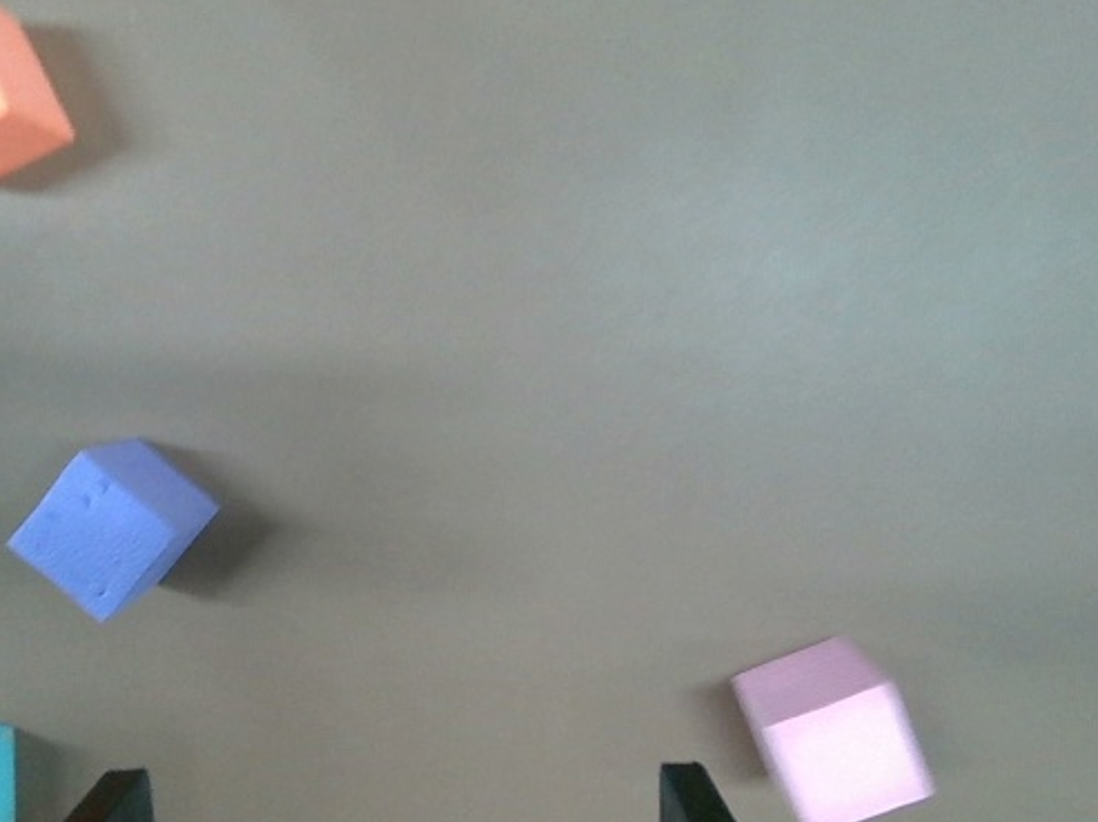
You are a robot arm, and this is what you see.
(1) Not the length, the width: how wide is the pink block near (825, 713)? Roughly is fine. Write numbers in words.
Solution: Seven centimetres
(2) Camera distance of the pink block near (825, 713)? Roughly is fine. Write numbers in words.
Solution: Forty centimetres
